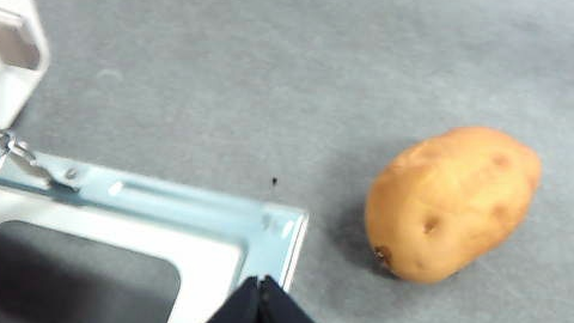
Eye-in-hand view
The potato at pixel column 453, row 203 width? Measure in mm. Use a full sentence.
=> Edge to edge, the potato at pixel column 453, row 203 spans 60 mm.
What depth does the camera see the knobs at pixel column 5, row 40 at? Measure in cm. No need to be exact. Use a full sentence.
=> The knobs at pixel column 5, row 40 appears at a camera distance of 24 cm.
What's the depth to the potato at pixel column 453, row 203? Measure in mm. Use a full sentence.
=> The distance between the lens and the potato at pixel column 453, row 203 is 244 mm.
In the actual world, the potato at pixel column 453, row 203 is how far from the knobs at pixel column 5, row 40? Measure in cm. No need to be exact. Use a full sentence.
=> Measured in 3D, the distance from the potato at pixel column 453, row 203 to the knobs at pixel column 5, row 40 is 21 cm.
